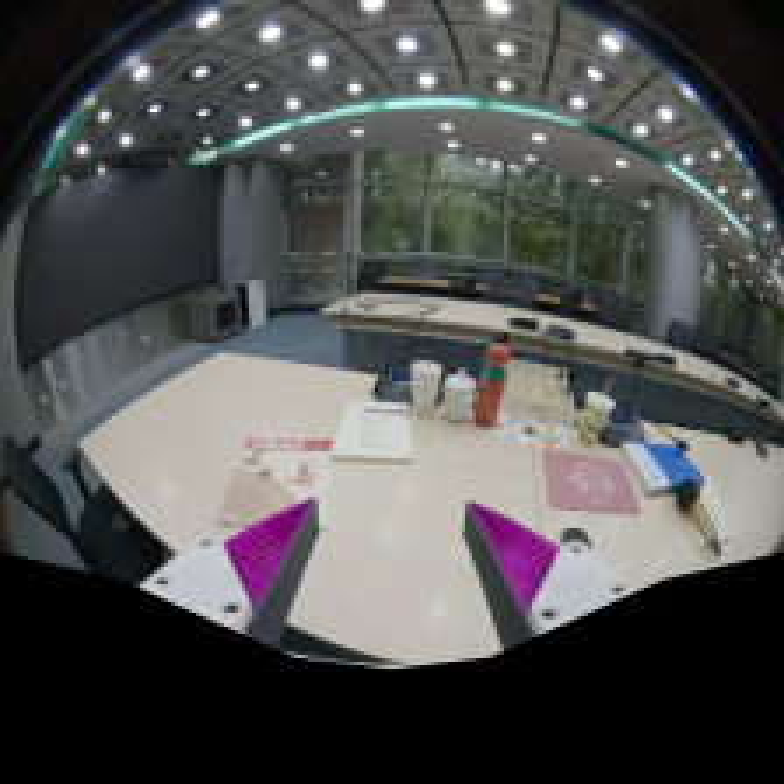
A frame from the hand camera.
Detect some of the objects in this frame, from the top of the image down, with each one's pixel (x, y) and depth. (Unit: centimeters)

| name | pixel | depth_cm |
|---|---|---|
| black chair | [421, 271] | 443.1 |
| black chair | [369, 278] | 456.6 |
| black chair | [460, 288] | 282.7 |
| black chair | [509, 292] | 268.4 |
| black chair | [572, 302] | 271.4 |
| black chair | [617, 313] | 309.2 |
| red bottle | [498, 358] | 73.1 |
| white paper cup | [425, 379] | 79.6 |
| white paper cup | [596, 407] | 67.2 |
| sticker sheet | [516, 428] | 81.1 |
| white booklet | [379, 432] | 76.9 |
| red and white magazine | [271, 477] | 60.5 |
| red paper | [575, 481] | 60.5 |

